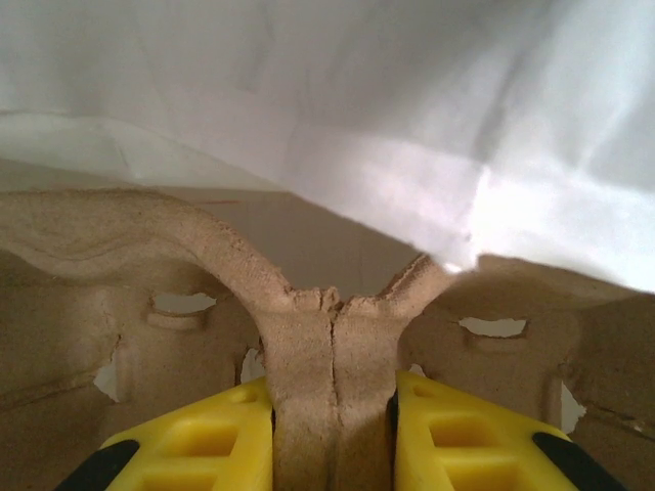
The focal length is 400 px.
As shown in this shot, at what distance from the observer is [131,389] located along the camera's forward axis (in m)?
0.113

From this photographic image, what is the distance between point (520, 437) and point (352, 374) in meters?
0.028

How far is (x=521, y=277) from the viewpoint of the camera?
8.6 centimetres

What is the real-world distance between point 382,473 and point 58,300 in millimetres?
93

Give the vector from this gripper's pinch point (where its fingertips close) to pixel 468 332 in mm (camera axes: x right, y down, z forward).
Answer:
(39, -9, 22)

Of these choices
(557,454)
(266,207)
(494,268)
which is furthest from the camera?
(266,207)

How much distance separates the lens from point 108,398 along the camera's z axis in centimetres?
11.5

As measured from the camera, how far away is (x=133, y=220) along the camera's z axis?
0.075 metres

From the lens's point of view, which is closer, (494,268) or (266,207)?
(494,268)

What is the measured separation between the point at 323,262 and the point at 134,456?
164mm

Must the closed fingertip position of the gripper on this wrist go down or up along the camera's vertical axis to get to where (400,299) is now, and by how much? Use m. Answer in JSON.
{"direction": "up", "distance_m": 0.025}

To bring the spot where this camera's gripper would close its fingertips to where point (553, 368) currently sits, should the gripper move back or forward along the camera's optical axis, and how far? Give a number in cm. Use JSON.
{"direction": "forward", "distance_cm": 2.5}

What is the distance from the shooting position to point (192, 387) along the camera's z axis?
0.112 metres

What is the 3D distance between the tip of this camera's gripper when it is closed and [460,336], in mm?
44

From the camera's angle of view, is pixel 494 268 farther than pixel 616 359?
No

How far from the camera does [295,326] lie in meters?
0.072

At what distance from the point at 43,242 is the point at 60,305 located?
0.035 m

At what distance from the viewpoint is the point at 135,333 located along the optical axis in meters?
0.113

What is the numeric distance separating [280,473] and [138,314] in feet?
0.216

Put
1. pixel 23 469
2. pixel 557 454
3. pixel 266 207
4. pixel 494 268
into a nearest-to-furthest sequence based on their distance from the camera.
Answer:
pixel 557 454 → pixel 494 268 → pixel 23 469 → pixel 266 207

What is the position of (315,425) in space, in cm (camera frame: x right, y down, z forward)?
(-0.2, 3.1, 7.0)

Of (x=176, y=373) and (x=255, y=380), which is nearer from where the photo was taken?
(x=255, y=380)

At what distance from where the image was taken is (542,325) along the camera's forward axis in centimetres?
11.7

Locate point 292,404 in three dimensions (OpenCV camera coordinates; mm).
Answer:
(-6, 28, 70)

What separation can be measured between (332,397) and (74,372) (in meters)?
0.083

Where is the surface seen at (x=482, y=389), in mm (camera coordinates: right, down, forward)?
(44, 42, 115)

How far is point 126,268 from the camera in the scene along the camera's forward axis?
3.62 inches
